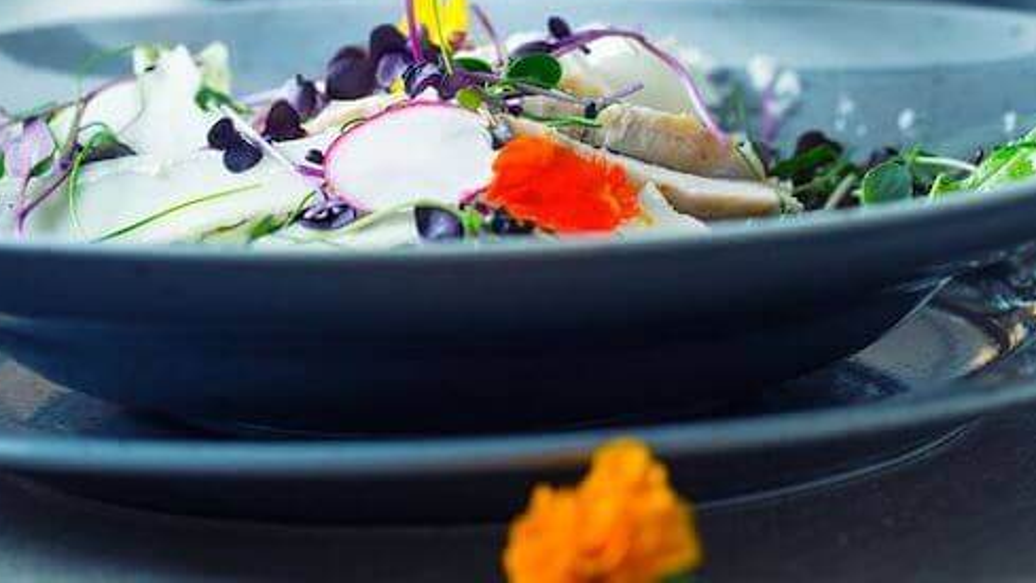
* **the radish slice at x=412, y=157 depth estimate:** 57 cm.
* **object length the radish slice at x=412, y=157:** 3 cm.
